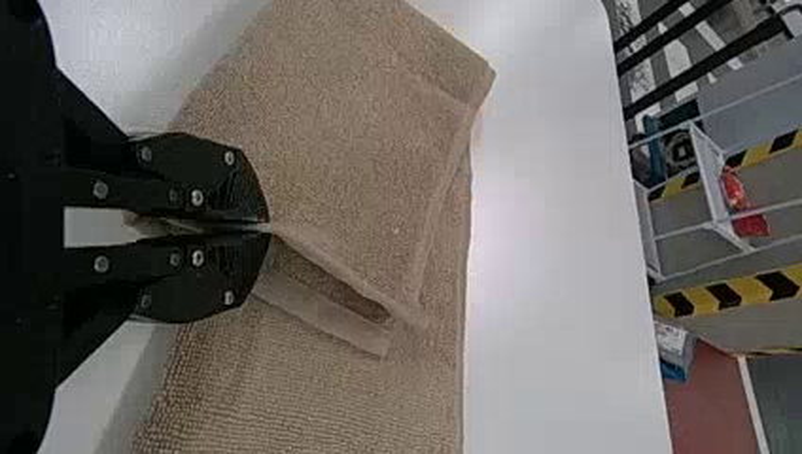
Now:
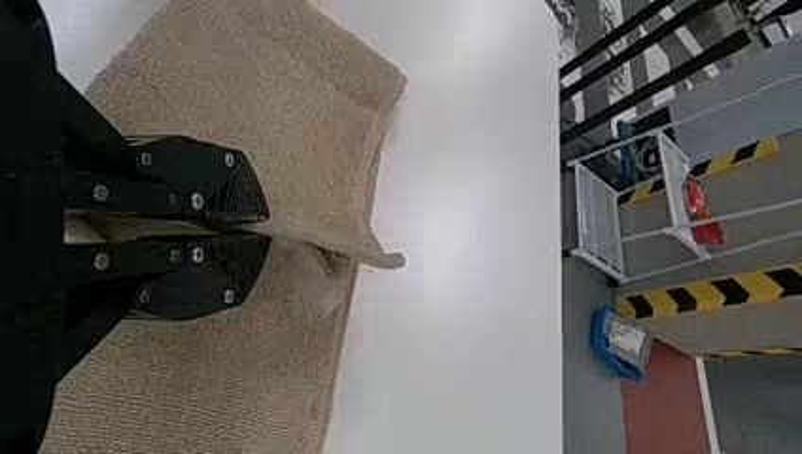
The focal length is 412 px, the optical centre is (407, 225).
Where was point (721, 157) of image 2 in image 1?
[757, 148]
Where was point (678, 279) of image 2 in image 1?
[718, 274]
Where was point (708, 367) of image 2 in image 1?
[751, 366]
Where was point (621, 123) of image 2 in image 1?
[646, 119]
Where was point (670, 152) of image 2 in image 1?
[703, 144]
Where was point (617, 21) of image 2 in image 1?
[634, 17]
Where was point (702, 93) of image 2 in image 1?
[732, 83]
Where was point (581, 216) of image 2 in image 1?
hidden
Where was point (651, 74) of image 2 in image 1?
[673, 70]
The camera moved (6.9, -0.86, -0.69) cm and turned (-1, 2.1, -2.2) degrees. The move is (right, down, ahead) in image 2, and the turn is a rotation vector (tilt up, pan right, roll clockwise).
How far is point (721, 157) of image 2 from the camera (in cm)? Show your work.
Match in image 1: (757, 148)
Lens distortion: small
Corrected for the turn = (757, 148) rotated by (1, -2.1, 2.2) degrees = (736, 156)
Parallax in x = 736 − 721 = 15 px
Pixels from centre = 736 − 407 = 329 px
Depth = (focal length × move right − pixels from centre × move ahead) / parallax = (412 × 6.9 − 329 × (-0.69)) / 15 = (2842.8 − (-227.01)) / 15 = 3069.81 / 15 = 204.7 cm
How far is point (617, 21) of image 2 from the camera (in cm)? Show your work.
Match in image 1: (634, 17)
Lens distortion: small
Corrected for the turn = (634, 17) rotated by (1, -2.1, 2.2) degrees = (624, 21)
Parallax in x = 624 − 617 = 7 px, too small to triangulate
Depth by eye ≈ 377.1 cm
